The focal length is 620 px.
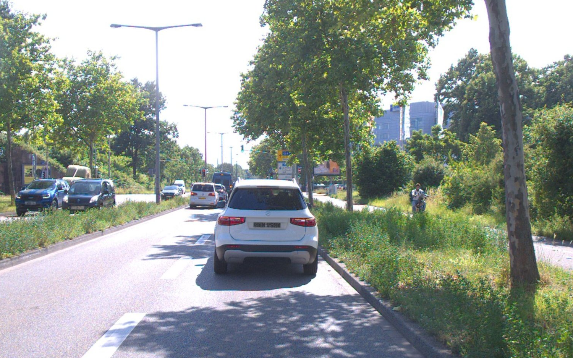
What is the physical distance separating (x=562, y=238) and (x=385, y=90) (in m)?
7.74

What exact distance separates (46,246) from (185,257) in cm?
303

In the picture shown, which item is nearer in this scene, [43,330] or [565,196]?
[43,330]

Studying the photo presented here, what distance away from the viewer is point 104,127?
57.4 m

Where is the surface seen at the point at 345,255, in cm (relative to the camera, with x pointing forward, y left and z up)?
(1217, -115, -143)

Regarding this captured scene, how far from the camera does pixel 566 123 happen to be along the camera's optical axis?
771 inches

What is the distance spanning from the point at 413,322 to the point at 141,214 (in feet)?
67.4

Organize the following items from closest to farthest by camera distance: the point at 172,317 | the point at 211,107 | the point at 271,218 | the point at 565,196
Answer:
the point at 172,317, the point at 271,218, the point at 565,196, the point at 211,107

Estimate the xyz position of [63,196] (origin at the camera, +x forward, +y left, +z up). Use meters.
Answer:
(32.50, 11.83, -0.91)

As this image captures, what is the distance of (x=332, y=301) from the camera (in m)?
8.34

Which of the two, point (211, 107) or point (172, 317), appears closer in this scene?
point (172, 317)

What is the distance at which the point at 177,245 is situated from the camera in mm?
15789

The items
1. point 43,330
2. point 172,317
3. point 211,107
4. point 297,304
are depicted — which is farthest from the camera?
point 211,107

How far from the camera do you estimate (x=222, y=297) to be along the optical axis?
8.46 m

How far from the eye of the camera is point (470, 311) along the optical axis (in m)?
6.43

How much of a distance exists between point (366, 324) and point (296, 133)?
1348 inches

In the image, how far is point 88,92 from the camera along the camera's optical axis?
2013 inches

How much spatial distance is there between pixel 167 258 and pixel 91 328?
6618 mm

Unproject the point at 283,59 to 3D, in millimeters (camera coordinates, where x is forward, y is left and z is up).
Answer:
(25566, 134, 4705)

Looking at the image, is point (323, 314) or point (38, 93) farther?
point (38, 93)

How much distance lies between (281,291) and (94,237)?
9.54m

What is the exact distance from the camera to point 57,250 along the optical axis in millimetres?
13841

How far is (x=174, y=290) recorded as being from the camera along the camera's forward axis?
898 cm
